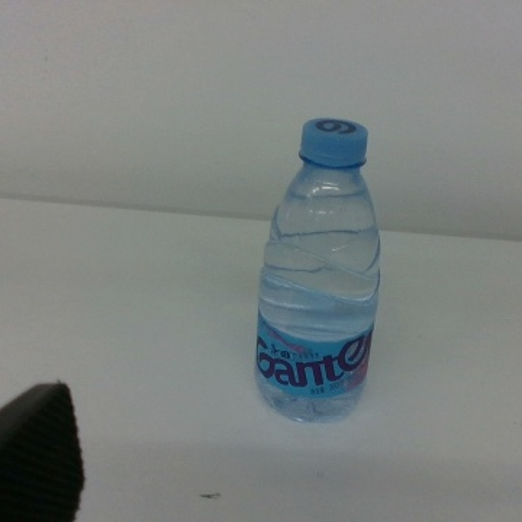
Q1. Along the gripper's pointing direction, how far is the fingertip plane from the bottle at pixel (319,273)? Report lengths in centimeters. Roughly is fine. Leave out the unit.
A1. 21

